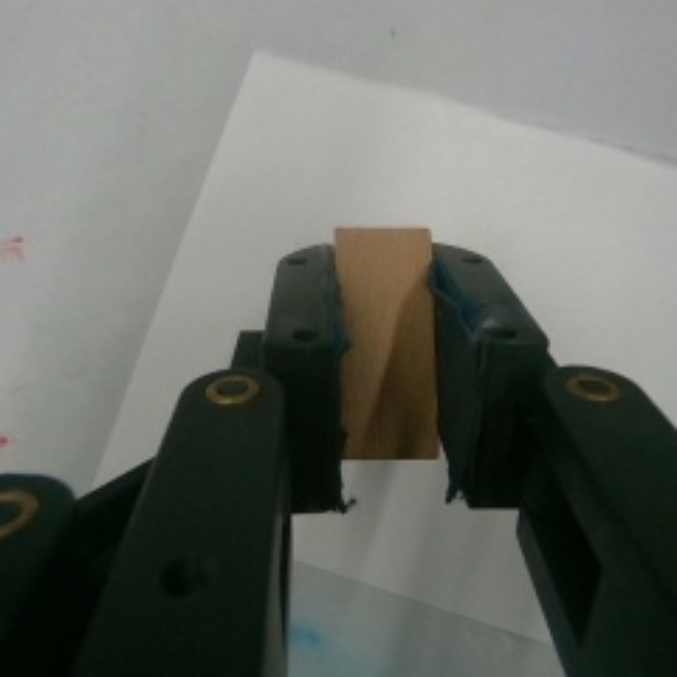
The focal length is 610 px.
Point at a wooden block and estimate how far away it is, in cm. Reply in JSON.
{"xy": [382, 255], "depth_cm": 10.4}
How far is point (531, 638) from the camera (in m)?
0.120
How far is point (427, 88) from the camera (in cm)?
14.1
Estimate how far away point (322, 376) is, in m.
0.082
